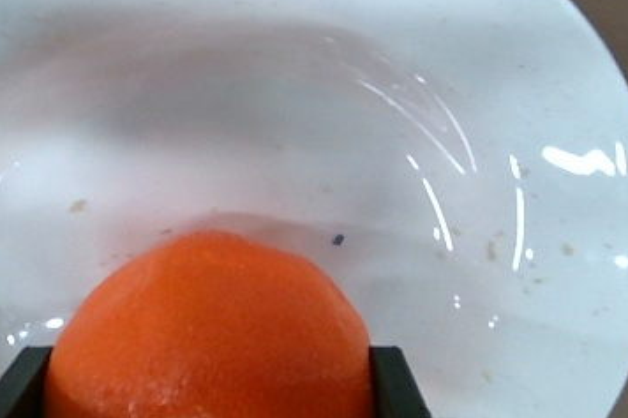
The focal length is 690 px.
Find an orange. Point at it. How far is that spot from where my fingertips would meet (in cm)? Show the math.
Where the fingertips would meet: at (211, 373), depth ≈ 16.4 cm
Orange: at (212, 387), depth ≈ 12.6 cm
Forward = object depth − fingertip depth = 12.6 − 16.4 = -3.8 cm
Right of the fingertips ≈ 0.3 cm
Down from the fingertips ≈ -1.2 cm
Distance = √(forward² + right² + down²) = √((-3.8)² + 0.3² + (-1.2)²) = 4.0 cm
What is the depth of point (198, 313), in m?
0.135
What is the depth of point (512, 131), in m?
0.165
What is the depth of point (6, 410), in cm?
12.8
